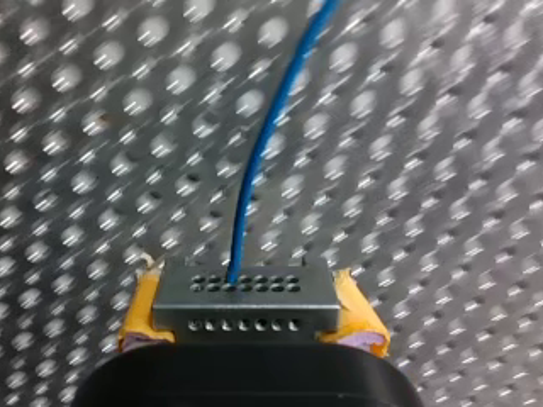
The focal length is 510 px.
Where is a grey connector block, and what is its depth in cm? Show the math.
Position in the image: (277, 307)
Edge pixels: (155, 301), (336, 301)
Size in the image = 336 - 155 = 181 px
Actual size: about 4.0 cm
Depth = focal length * actual size / size in the image = 510 * 4.0 / 181 = 11.3 cm
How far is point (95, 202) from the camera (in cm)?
22.5
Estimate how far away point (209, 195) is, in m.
0.220
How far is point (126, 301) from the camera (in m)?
0.248
